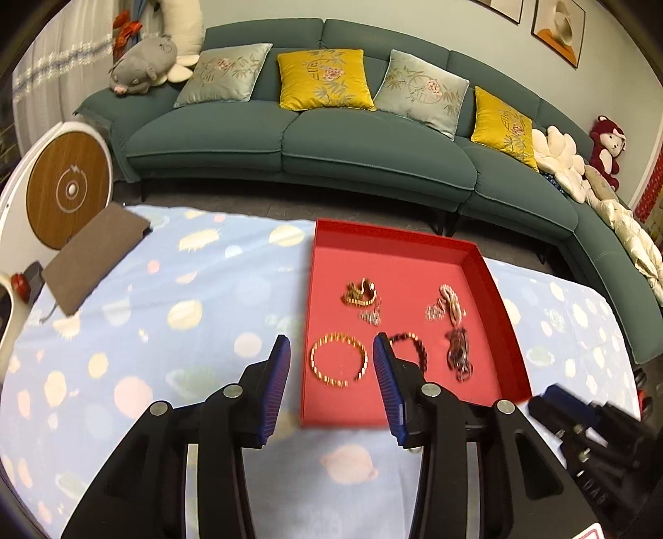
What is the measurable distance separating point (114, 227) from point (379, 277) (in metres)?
0.44

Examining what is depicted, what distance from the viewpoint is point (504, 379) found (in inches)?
9.52

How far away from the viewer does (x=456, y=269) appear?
36.9 cm

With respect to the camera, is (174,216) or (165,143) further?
(165,143)

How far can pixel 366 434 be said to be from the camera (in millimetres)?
208

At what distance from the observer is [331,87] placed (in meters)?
0.88

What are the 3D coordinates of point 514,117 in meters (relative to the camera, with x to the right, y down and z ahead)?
(0.959, -0.855, 0.902)

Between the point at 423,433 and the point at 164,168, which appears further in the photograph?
the point at 164,168

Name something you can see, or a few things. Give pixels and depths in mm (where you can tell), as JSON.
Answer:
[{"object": "gold segmented bracelet", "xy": [339, 359]}, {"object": "red tray", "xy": [327, 409], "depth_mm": 219}, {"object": "planet-print fleece cloth", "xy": [174, 315], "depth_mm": 255}]

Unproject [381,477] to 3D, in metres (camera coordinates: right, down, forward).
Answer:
(0.045, 0.180, 0.180)

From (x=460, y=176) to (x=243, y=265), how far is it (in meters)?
0.81

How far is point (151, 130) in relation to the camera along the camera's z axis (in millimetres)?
710

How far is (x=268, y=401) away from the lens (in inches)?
3.14

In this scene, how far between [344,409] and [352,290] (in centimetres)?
13.7

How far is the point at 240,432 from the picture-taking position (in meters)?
0.06

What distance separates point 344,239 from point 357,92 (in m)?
0.96

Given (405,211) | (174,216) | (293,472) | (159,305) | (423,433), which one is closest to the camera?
(423,433)

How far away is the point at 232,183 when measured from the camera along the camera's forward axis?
1141mm
